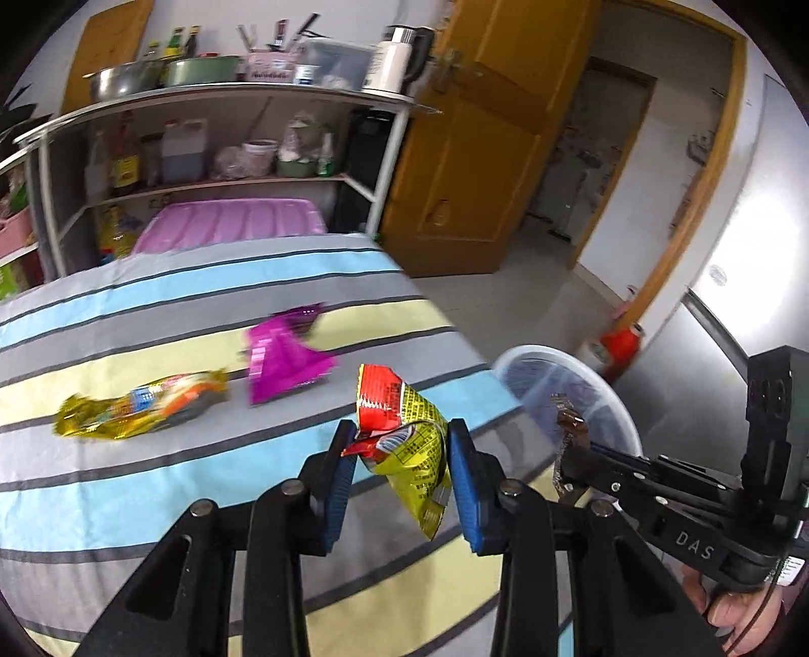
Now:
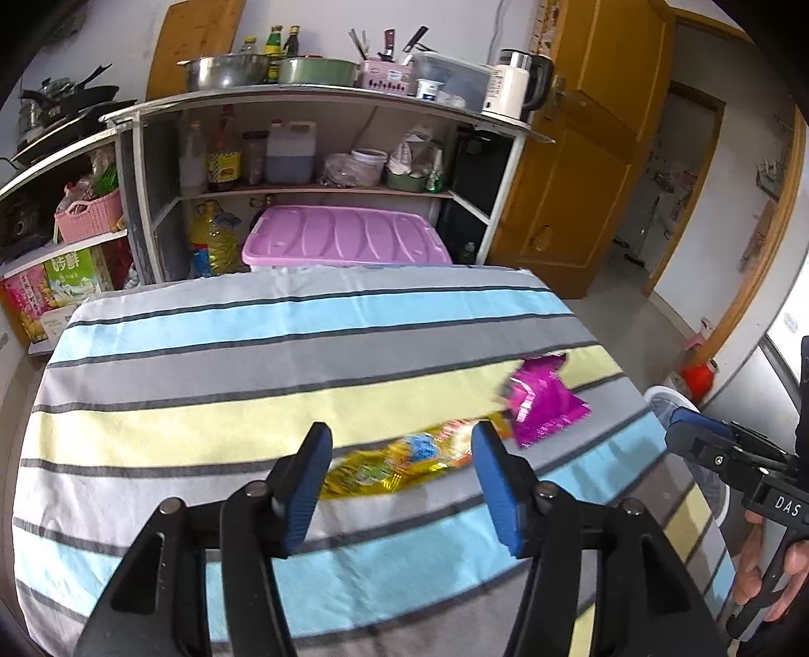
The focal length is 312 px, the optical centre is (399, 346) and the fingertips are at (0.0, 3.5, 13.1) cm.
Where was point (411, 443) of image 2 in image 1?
[133, 395]
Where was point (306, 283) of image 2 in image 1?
[127, 271]
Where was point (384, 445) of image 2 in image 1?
[122, 398]
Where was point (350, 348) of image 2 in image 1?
[136, 321]
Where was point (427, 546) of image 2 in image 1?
[141, 491]
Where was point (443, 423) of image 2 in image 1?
[167, 378]
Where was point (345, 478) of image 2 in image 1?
[78, 424]
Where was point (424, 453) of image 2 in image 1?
[142, 404]
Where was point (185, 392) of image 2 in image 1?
[29, 369]
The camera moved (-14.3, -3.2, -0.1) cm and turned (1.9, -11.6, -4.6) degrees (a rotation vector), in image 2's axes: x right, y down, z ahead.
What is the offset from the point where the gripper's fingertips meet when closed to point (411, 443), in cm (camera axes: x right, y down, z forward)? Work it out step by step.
Same point in image 1: (133, 395)
Lens distortion: too large to triangulate
Estimated depth ≈ 17.1 cm
Right of the camera ≈ 0.7 cm
Down from the camera ≈ 5.5 cm
From the fingertips = (right, down, depth) - fingertips = (0.7, 5.5, 17.1) - (0.0, 3.5, 13.1) = (0.7, 2.0, 4.0) cm
If I closed now, would that point be between the fingertips? no
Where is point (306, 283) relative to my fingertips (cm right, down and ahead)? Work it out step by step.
Same point in image 1: (127, 271)
Lens distortion: too large to triangulate
Estimated depth ≈ 28.5 cm
Right of the camera ≈ -8.9 cm
Down from the camera ≈ -6.1 cm
From the fingertips = (right, down, depth) - fingertips = (-8.9, -6.1, 28.5) - (0.0, 3.5, 13.1) = (-8.9, -9.6, 15.4) cm
If I closed now, would that point be between the fingertips? no
